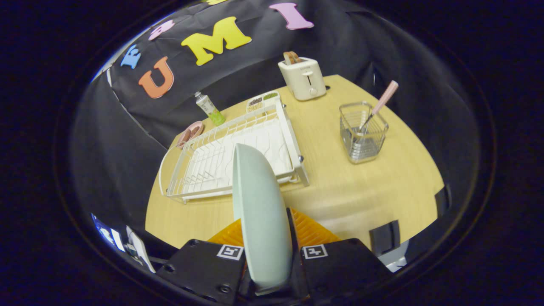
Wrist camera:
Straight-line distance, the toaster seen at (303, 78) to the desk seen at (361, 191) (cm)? 41.8 cm
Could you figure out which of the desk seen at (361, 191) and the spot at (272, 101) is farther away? the spot at (272, 101)
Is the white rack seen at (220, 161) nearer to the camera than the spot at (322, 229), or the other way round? the spot at (322, 229)
